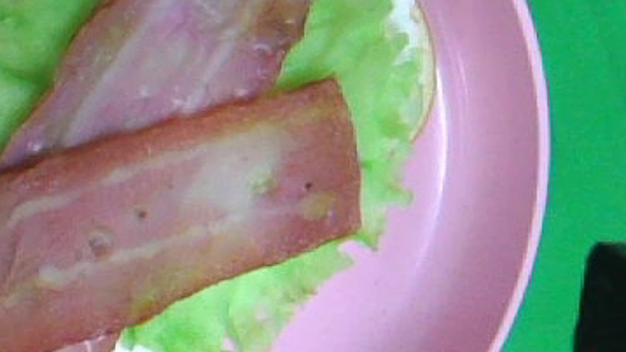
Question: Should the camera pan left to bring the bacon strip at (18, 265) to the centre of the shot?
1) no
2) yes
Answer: 2

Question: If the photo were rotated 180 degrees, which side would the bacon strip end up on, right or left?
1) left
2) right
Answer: 2

